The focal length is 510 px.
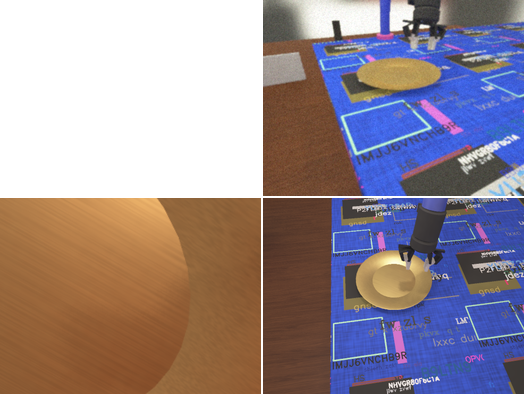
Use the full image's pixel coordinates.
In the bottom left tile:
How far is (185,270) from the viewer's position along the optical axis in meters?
0.182

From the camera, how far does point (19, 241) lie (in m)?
0.193

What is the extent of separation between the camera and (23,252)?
7.68 inches

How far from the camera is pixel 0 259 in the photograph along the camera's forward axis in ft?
0.653

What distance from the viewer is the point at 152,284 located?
0.188 meters

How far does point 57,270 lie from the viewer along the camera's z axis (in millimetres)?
195
